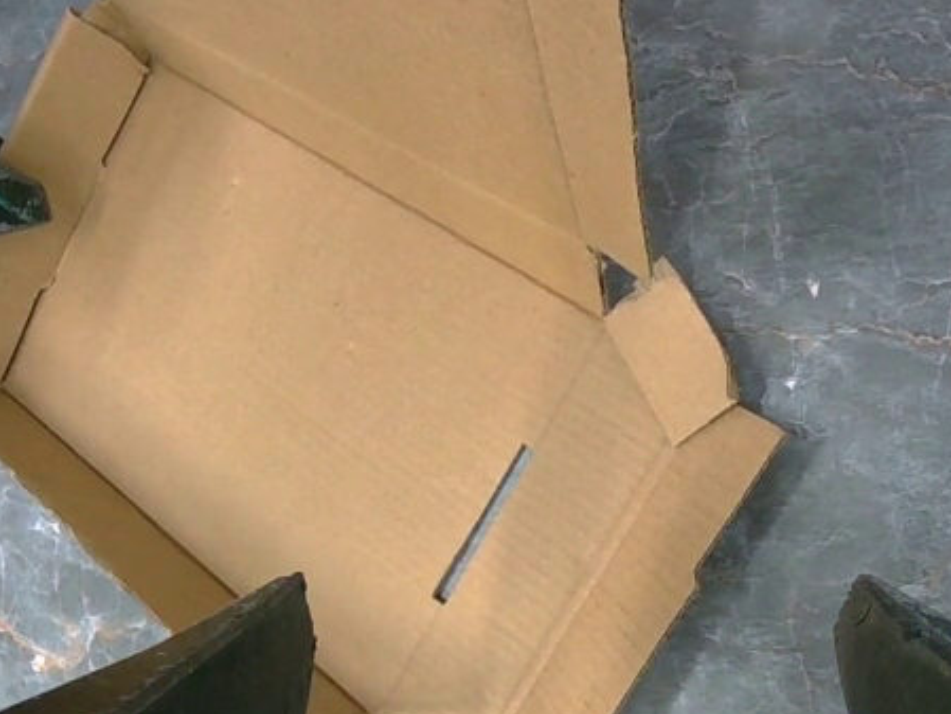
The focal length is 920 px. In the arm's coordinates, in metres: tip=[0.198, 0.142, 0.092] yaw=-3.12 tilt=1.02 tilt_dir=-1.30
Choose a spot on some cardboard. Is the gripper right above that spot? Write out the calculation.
Cardboard: pixel (291, 363)
Spot straight below the gripper: (685, 587)
Offset right in the image: about -0.127 m
Offset up in the image: about 0.067 m
Image right, in the arm's axes = (cos(yaw), sin(yaw)) = (cos(-3.12), sin(-3.12)) = (-1.000, -0.022)
Image up, in the arm's axes = (-sin(yaw), cos(yaw)) = (0.022, -1.000)
Move = offset right * image right + offset up * image up = -0.127 * (-1.000, -0.022) + 0.067 * (0.022, -1.000) = (0.128, -0.064) m
New position = tip + move = (0.198, 0.142) + (0.128, -0.064) = (0.326, 0.078) m
Distance to move = sqrt(0.128^2 + (-0.064)^2) = 0.143 m
Lined up (within 0.02 m)? 0.143 >= 0.02, so no
